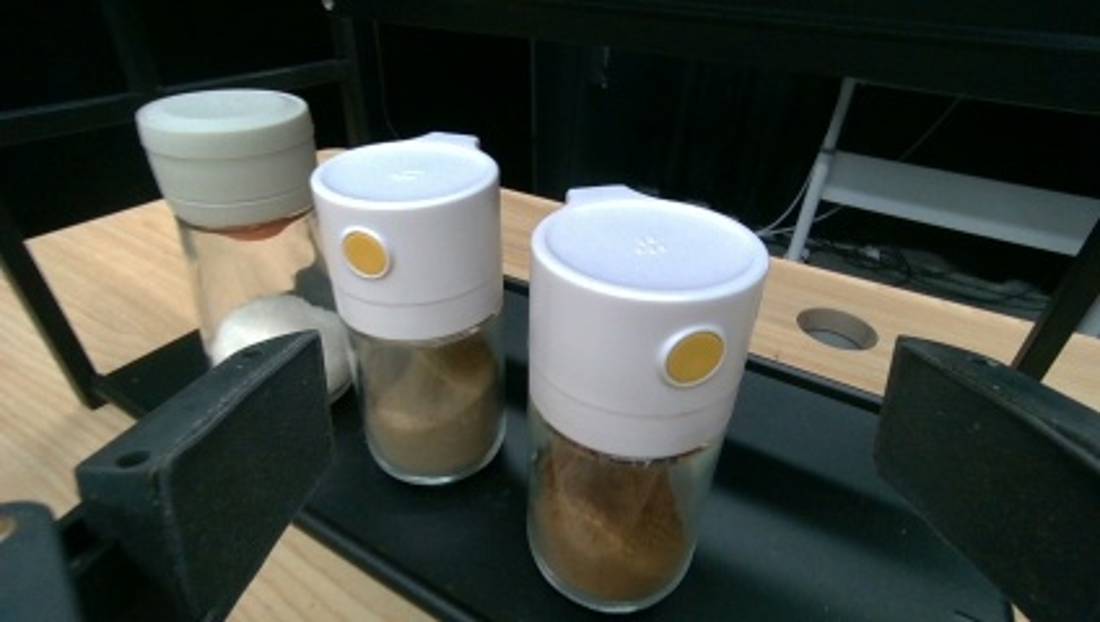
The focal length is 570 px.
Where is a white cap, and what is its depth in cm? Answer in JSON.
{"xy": [647, 265], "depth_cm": 13.4}
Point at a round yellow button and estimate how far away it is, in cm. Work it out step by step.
Pixel: (696, 353)
Opposite edges: (671, 380), (717, 334)
Apparent size = √((717 - 671)² + (380 - 334)²) = 65 px
Physical size ≈ 1.5 cm
Depth = focal length × physical size / apparent size = 570 × 1.5 / 65 = 13.2 cm
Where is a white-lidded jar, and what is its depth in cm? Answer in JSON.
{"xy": [227, 138], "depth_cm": 18.9}
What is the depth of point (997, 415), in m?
0.069
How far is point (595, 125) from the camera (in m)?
1.587
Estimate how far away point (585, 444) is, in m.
0.148
